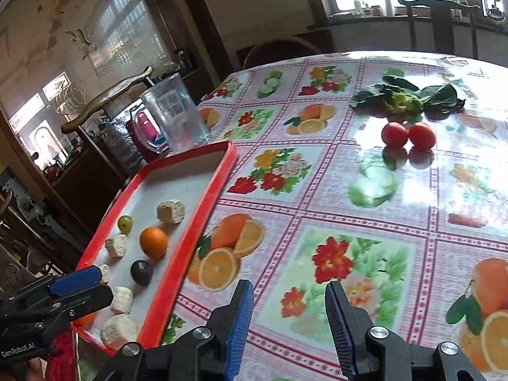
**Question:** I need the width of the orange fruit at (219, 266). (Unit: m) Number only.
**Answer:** 0.043

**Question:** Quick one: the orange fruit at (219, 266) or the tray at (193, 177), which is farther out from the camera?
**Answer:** tray

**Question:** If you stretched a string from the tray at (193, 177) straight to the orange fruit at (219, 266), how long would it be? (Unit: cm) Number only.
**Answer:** 18.3

